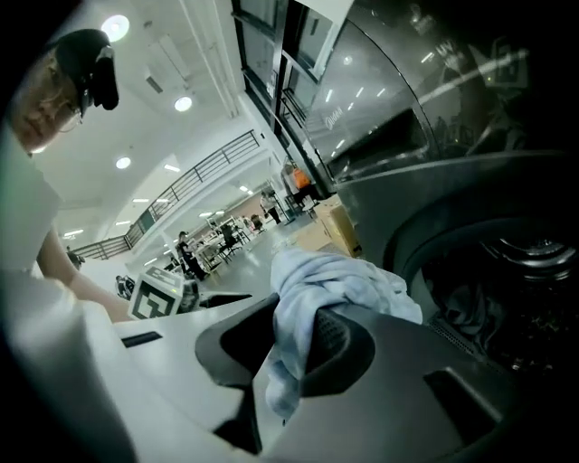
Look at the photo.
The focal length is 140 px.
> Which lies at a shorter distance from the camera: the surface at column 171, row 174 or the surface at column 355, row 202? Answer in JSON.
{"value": "surface at column 355, row 202"}
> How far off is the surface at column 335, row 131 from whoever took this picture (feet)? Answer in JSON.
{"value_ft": 0.5}
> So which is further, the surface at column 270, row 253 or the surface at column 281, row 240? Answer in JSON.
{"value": "surface at column 281, row 240"}
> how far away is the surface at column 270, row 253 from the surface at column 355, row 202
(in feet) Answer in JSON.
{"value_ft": 7.5}
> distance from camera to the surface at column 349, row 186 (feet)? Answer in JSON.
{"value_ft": 0.6}
